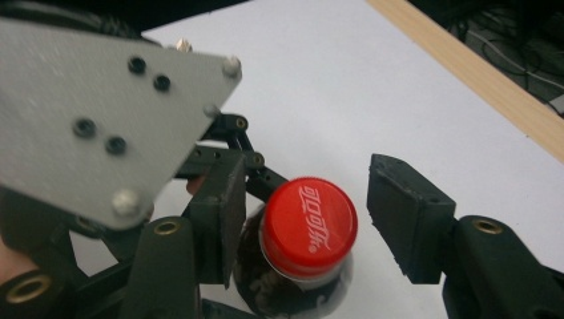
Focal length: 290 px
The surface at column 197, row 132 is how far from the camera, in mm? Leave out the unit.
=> 69
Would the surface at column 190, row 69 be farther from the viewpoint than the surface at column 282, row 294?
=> no
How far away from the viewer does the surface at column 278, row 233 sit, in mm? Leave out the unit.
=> 74
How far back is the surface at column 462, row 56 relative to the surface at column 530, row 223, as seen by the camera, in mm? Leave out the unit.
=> 155
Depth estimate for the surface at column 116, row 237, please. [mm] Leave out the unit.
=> 88
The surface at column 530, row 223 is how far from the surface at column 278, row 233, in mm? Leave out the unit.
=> 340
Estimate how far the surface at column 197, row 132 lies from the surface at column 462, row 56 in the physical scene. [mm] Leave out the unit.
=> 510
